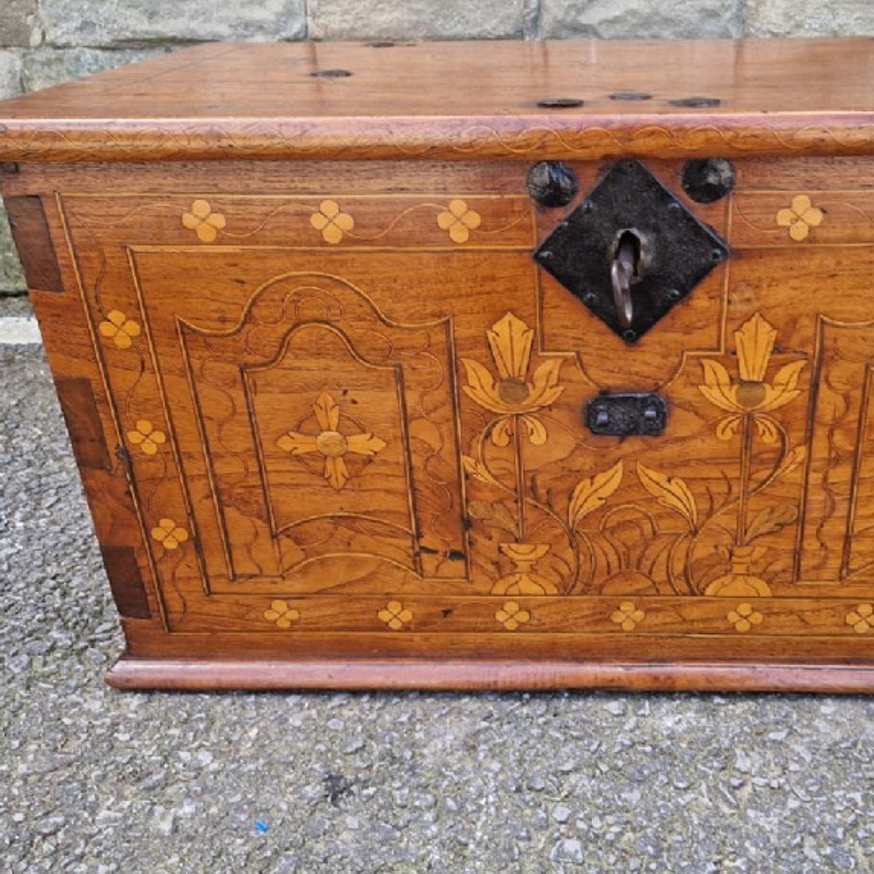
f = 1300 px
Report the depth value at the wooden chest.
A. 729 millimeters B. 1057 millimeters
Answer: B
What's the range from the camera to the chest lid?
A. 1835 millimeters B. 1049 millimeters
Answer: B
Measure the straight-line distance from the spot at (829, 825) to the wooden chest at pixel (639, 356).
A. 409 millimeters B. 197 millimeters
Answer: A
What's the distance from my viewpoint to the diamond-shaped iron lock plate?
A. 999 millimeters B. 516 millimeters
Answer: A
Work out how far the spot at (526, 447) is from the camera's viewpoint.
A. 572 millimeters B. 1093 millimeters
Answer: B
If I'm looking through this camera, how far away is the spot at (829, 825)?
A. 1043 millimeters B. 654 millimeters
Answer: A
